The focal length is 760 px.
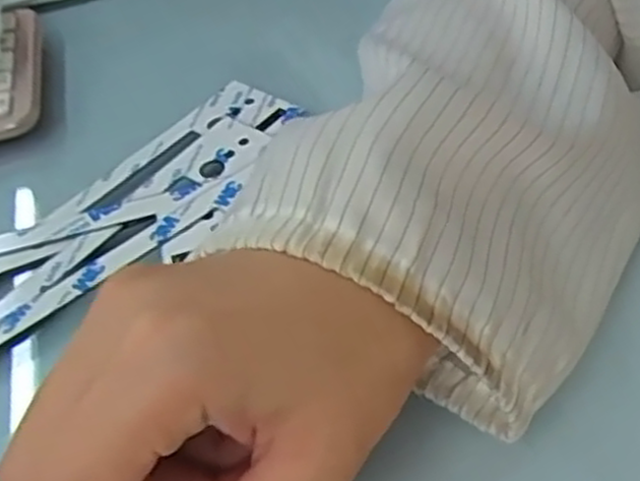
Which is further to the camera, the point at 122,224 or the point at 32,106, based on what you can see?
the point at 32,106

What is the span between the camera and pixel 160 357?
0.17 meters

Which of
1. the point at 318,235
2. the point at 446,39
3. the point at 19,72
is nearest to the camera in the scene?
the point at 318,235

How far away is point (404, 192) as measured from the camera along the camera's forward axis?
19.7 cm

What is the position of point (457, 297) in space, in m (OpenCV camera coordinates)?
(0.036, 0.015, 0.194)

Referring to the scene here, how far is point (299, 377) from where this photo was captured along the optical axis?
176 millimetres

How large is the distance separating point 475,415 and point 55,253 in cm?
17.4

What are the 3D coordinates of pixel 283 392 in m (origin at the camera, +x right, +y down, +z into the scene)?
(-0.008, 0.035, 0.176)

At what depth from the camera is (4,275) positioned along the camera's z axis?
0.30 m

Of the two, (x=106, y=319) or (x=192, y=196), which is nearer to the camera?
(x=106, y=319)

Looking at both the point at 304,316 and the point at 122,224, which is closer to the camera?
the point at 304,316

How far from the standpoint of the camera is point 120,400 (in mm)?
169

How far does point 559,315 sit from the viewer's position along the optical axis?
218 millimetres

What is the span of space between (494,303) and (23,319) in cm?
17.3

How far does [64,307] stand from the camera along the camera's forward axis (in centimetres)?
28.7

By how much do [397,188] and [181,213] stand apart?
0.13 m

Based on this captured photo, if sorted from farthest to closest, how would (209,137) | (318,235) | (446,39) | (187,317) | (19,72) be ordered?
(19,72) > (209,137) > (446,39) > (318,235) > (187,317)

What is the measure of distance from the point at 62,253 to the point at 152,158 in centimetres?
5.8

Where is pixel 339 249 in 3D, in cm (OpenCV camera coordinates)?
(0.5, 0.2, 19.0)

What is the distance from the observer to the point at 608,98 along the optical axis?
0.24 m

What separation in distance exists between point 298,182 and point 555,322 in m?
0.09

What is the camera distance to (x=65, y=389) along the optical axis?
7.06 inches

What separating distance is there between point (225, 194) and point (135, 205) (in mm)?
36
